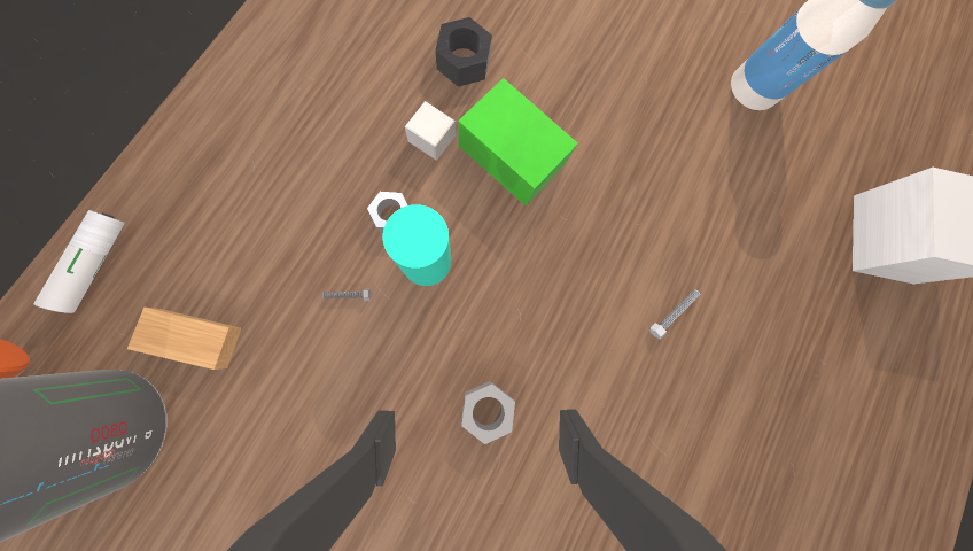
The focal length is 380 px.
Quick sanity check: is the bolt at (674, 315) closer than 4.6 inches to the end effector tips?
nope
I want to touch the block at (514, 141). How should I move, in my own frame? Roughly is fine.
right by 1 inch; up by 5 inches; forward by 5 inches
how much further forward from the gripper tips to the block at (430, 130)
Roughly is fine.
5 inches
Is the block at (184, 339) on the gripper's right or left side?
left
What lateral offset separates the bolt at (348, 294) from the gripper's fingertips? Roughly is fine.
left by 3 inches
